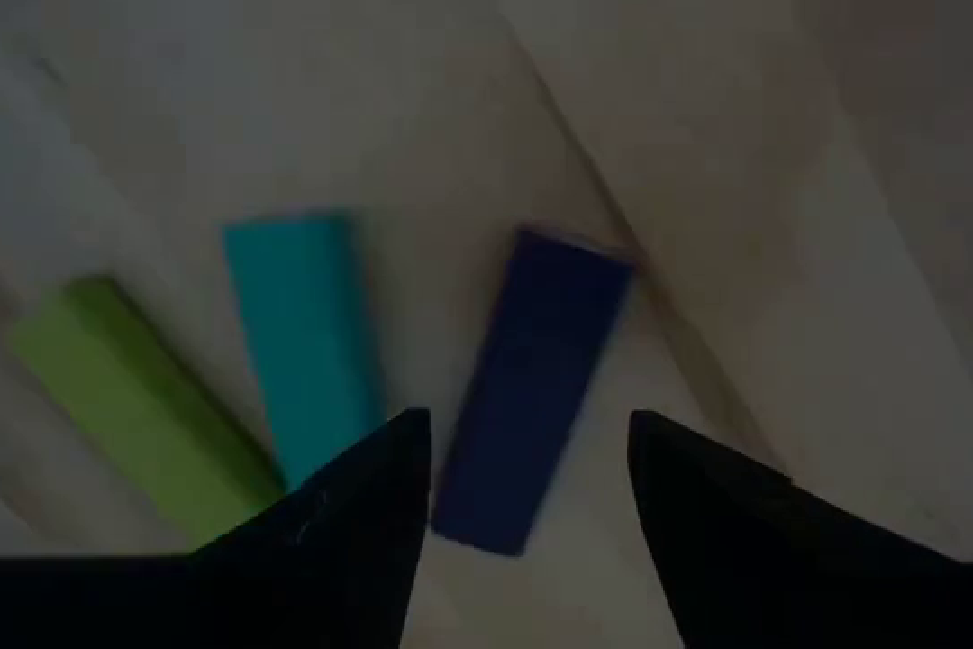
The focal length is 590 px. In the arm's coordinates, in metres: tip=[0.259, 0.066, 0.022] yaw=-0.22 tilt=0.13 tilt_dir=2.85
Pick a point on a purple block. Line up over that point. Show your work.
Purple block: pixel (527, 383)
Spot straight below the gripper: (536, 393)
Offset right in the picture ~ -0.002 m
Offset up in the picture ~ 0.003 m
Picture right, in the arm's axes = (cos(yaw), sin(yaw)) = (cos(-0.22), sin(-0.22)) = (0.976, -0.218)
Picture up, in the arm's axes = (-sin(yaw), cos(yaw)) = (0.218, 0.976)
Move = offset right * picture right + offset up * picture up = -0.002 * (0.976, -0.218) + 0.003 * (0.218, 0.976) = (-0.001, 0.003) m
Target = tip + move = (0.259, 0.066) + (-0.001, 0.003) = (0.258, 0.069) m
Distance to move = sqrt((-0.001)**2 + 0.003**2) = 0.003 m
Lined up before the move (within 0.02 m)? 0.003 < 0.02, so yes
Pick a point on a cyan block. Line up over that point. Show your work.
Cyan block: pixel (303, 343)
Spot straight below the gripper: (536, 393)
Offset right in the picture ~ -0.050 m
Offset up in the picture ~ 0.009 m
Picture right, in the arm's axes = (cos(yaw), sin(yaw)) = (cos(-0.22), sin(-0.22)) = (0.976, -0.218)
Picture up, in the arm's axes = (-sin(yaw), cos(yaw)) = (0.218, 0.976)
Move = offset right * picture right + offset up * picture up = -0.050 * (0.976, -0.218) + 0.009 * (0.218, 0.976) = (-0.047, 0.020) m
Target = tip + move = (0.259, 0.066) + (-0.047, 0.020) = (0.212, 0.086) m
Distance to move = sqrt((-0.047)**2 + 0.020**2) = 0.051 m
Lined up before the move (within 0.02 m)? 0.051 >= 0.02, so no
